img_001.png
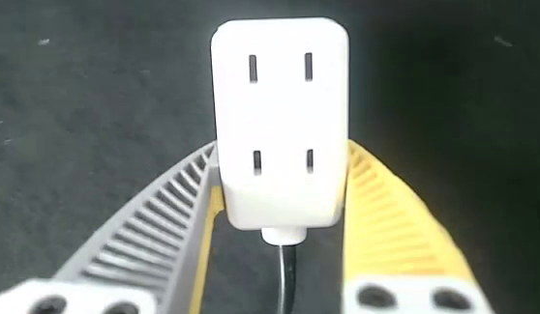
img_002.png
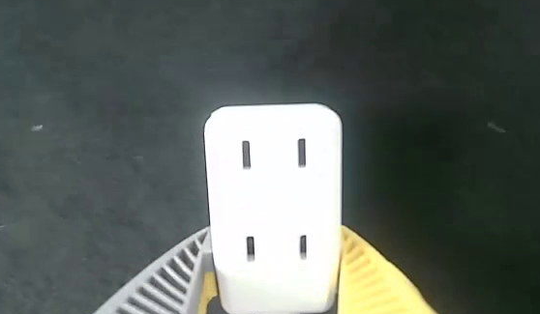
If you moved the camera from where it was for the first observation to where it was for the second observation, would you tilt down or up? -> up
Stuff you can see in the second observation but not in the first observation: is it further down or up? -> up
